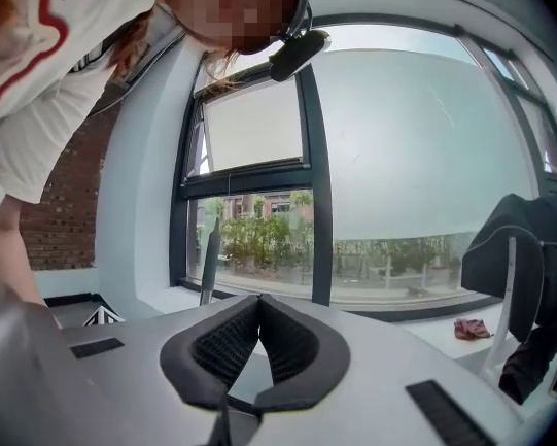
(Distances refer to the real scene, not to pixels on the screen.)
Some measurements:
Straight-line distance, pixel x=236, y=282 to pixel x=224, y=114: 117.4 centimeters.
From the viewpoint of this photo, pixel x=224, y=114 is 94.5 centimeters away.
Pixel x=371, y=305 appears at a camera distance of 69.0 centimeters.
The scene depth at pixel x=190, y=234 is 101.8 centimeters.
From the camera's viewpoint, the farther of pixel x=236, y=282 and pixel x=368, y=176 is pixel x=236, y=282.
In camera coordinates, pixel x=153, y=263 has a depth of 79.0 centimeters.
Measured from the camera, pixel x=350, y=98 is 71.8 centimeters away.
